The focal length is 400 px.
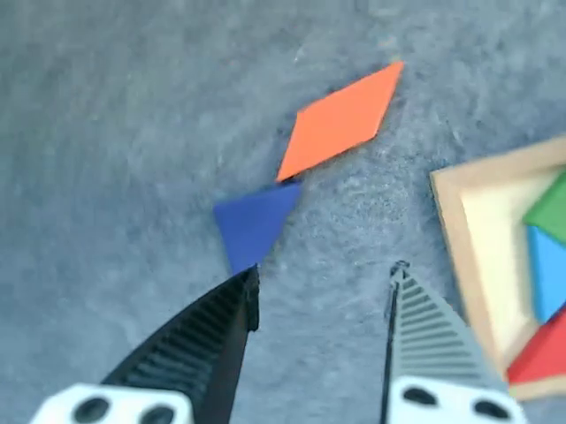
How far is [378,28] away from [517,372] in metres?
0.17

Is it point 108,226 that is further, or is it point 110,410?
point 108,226

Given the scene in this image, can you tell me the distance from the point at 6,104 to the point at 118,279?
0.11 meters

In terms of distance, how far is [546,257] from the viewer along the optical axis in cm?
17.8

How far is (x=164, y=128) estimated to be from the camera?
0.645 feet

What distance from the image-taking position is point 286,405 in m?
0.22

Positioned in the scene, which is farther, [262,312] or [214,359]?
[262,312]

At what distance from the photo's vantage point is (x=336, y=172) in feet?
0.62

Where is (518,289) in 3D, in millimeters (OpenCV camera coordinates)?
(111, 36, 189)

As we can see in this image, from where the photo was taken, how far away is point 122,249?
0.21 meters

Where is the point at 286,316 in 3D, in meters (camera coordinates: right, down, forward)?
(0.002, 0.054, 0.209)

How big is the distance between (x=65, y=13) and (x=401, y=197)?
0.18 meters

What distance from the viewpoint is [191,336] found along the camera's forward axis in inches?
3.72

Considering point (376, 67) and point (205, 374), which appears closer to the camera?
point (205, 374)

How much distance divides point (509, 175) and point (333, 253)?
0.280 ft

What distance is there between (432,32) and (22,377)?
289mm

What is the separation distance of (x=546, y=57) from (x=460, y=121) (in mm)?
43

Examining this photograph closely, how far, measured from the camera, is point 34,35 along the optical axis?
196mm

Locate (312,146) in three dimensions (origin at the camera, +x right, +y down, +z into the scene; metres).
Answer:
(0.013, -0.030, 0.181)

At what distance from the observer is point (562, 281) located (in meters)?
0.18

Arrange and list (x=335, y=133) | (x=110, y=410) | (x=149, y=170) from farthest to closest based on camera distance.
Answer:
(x=149, y=170)
(x=335, y=133)
(x=110, y=410)

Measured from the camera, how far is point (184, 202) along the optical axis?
203mm

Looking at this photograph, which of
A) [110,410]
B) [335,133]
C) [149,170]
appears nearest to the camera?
[110,410]
